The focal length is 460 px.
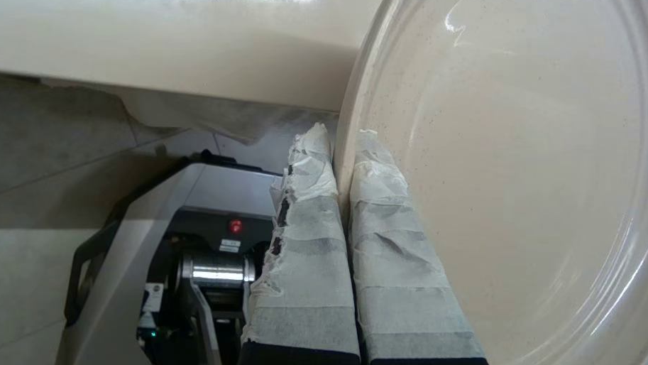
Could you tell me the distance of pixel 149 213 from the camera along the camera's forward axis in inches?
33.78

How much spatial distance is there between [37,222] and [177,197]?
0.36 metres

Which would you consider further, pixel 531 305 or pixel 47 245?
pixel 47 245

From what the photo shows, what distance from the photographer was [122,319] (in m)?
0.87

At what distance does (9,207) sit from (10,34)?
37.03 inches

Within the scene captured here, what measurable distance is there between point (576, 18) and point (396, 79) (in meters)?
0.08

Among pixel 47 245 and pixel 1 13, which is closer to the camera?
pixel 1 13

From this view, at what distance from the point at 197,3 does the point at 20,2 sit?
0.08m

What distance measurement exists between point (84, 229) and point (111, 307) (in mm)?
267

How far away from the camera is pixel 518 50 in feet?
0.55

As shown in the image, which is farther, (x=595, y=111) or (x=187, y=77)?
(x=187, y=77)

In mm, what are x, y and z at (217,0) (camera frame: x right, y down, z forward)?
(-53, -91, 225)

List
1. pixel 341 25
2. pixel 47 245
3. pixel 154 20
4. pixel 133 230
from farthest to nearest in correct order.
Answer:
1. pixel 47 245
2. pixel 133 230
3. pixel 341 25
4. pixel 154 20

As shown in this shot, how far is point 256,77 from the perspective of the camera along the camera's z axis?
0.24 m

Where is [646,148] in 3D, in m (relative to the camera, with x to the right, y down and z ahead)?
(0.131, -0.014, 0.193)

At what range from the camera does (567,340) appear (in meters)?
0.18

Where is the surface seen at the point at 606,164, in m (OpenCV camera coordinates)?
(0.114, -0.007, 0.192)

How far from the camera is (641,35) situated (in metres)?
0.18

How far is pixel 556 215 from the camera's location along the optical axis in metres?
0.18

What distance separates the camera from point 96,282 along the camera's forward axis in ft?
2.81

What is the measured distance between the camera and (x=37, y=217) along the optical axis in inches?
38.52

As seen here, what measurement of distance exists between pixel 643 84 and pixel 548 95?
4.3 cm

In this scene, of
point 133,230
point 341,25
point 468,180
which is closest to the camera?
point 468,180
